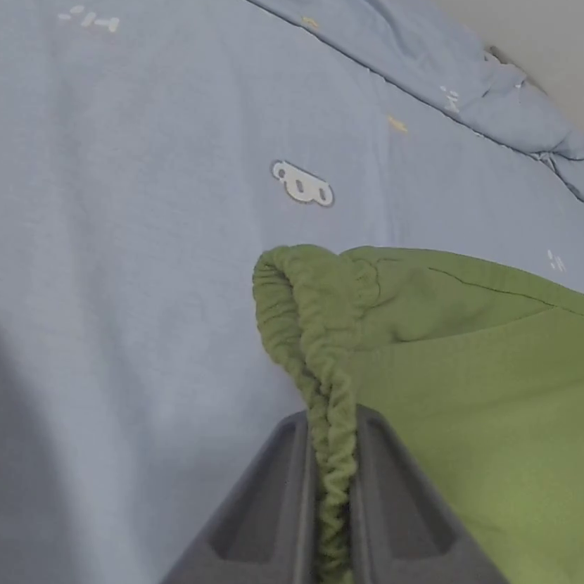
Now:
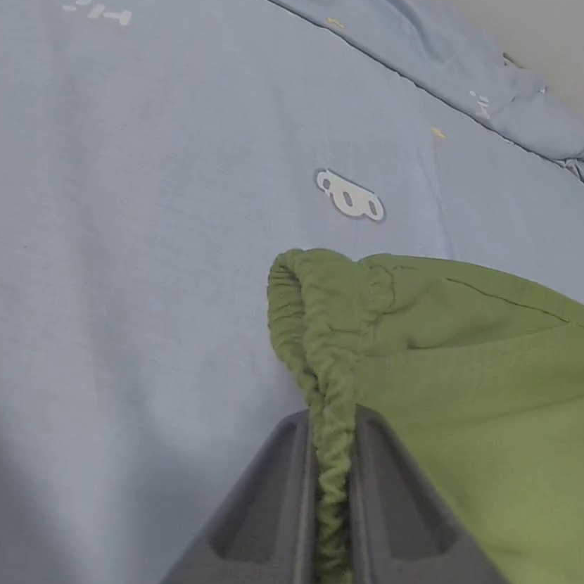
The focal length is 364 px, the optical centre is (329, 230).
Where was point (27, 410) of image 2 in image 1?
[30, 340]
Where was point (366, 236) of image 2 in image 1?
[313, 220]
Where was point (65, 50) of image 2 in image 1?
[61, 56]
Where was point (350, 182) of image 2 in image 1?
[304, 171]
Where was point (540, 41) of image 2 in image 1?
[529, 35]
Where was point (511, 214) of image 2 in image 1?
[466, 203]
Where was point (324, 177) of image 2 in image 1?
[279, 167]
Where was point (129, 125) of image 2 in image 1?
[114, 123]
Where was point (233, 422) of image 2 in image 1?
[186, 357]
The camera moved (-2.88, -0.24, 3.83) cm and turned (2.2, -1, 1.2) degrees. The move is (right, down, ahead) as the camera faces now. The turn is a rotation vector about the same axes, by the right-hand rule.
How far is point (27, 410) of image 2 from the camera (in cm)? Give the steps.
Same point in image 1: (30, 340)
Lens distortion: too large to triangulate
Depth ≈ 8.5 cm
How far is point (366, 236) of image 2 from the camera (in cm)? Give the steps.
Same point in image 1: (313, 220)
Lens distortion: small
Without the rotation = (313, 220) rotated by (-2.2, 1, -1.2) degrees = (319, 234)
Disparity in x = 319 − 366 = -47 px
Pixels from centre = 319 − 329 = -10 px
Depth = (focal length × move right − pixels from centre × move ahead) / disparity = (364 × (-2.88) − (-10) × 3.83) / (-47) = (-1048.32 − (-38.3)) / (-47) = -1010.02 / (-47) = 21.5 cm
